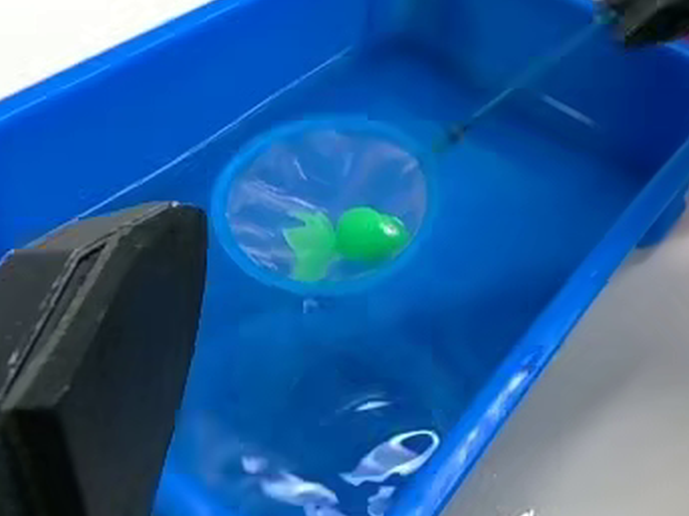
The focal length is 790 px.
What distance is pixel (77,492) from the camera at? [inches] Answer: 2.5 in
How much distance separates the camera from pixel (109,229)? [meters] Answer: 0.080 m
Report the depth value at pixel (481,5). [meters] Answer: 0.374 m
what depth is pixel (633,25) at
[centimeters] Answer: 23.7 cm
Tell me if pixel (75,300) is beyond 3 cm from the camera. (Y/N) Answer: Y
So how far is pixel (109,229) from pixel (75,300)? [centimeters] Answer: 1.2 cm
